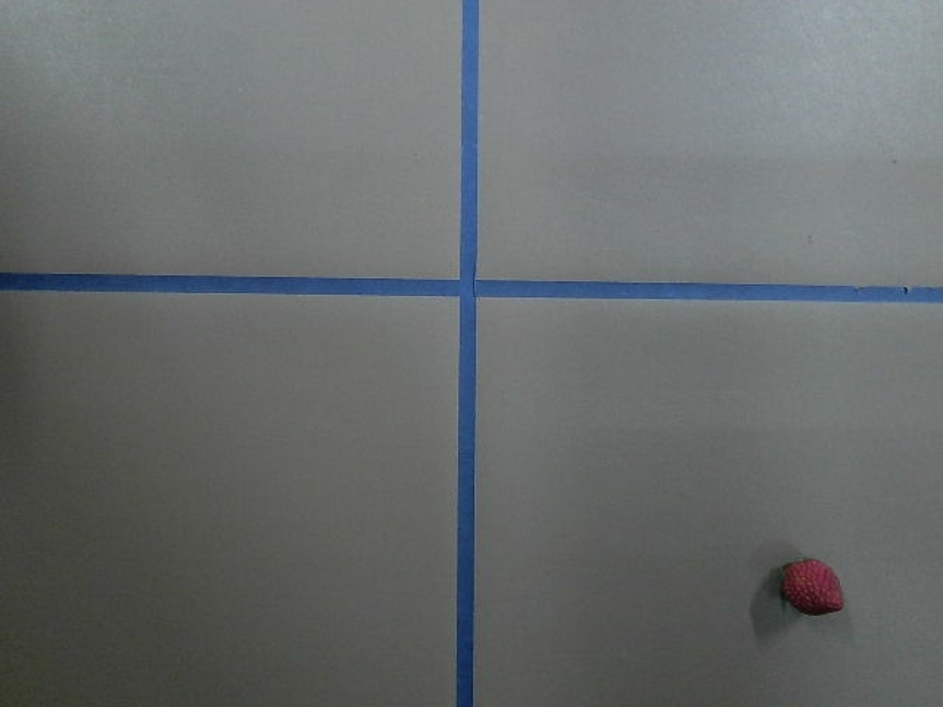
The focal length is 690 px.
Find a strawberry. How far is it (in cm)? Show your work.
Position in the image: (812, 586)
Opposite edges: (811, 558), (811, 614)
Apparent size = 614 − 558 = 56 px
Actual size ≈ 3.0 cm
Depth = focal length × actual size / apparent size = 690 × 3.0 / 56 = 37.0 cm
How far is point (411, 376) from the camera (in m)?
0.399
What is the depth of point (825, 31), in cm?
41.4
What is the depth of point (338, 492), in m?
0.396
